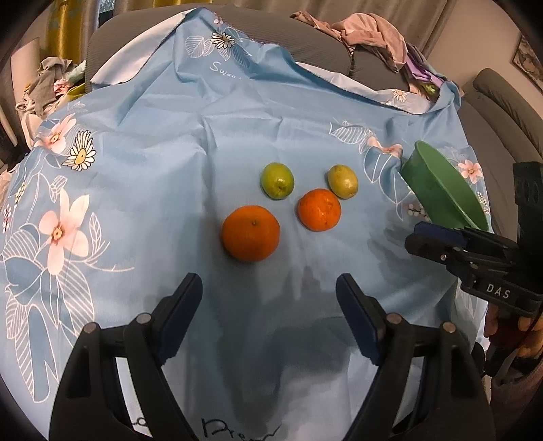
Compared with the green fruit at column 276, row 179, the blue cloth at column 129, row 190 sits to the left in the photo.
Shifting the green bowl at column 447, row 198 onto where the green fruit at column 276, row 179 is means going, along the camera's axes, 22.5 cm left, 1.0 cm up and 0.2 cm forward.
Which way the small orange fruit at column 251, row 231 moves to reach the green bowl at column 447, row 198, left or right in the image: right.
